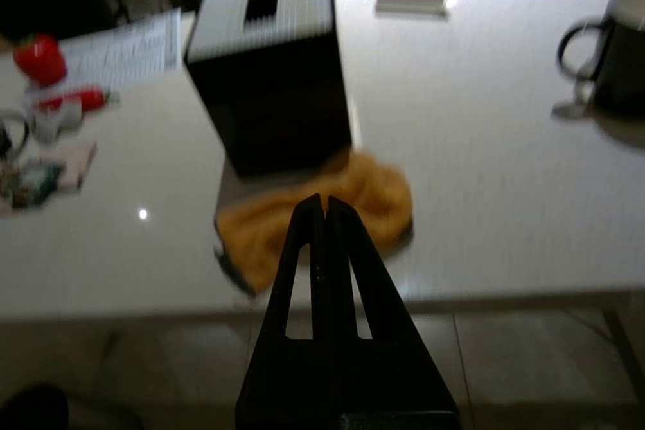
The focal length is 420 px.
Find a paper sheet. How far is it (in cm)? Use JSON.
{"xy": [117, 58], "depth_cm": 74.7}
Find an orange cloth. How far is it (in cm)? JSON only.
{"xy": [366, 183], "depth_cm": 39.3}
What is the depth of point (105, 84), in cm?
69.7
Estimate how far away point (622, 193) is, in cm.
35.6
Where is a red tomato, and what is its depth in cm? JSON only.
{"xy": [38, 56], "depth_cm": 67.9}
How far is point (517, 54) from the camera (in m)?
0.49
